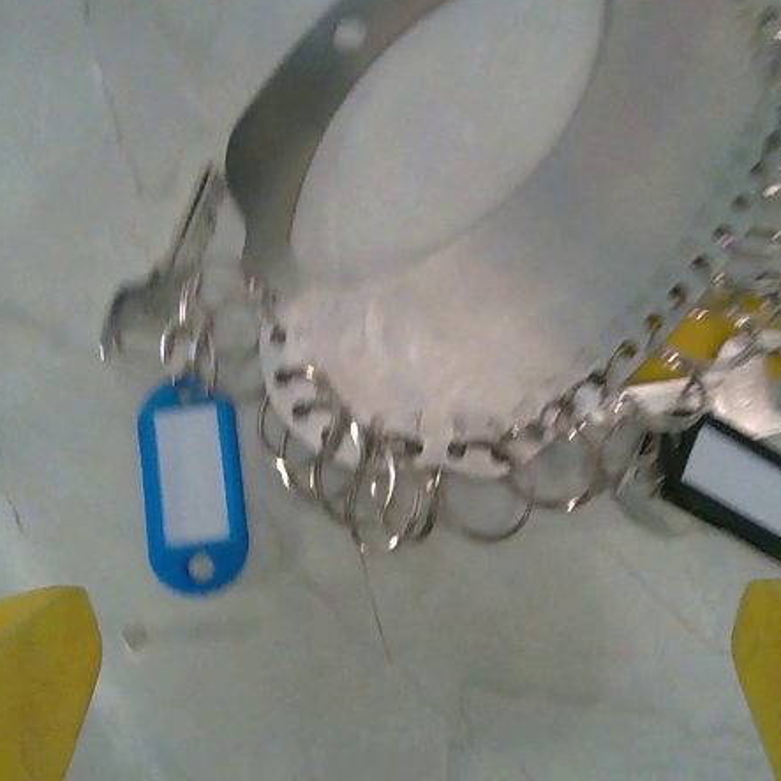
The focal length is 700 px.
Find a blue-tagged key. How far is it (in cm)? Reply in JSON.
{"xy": [187, 427], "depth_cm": 16.0}
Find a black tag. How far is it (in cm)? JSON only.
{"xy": [723, 476], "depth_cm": 15.8}
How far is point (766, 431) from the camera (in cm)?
16.3
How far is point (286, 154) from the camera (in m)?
0.174
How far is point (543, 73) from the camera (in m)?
0.180
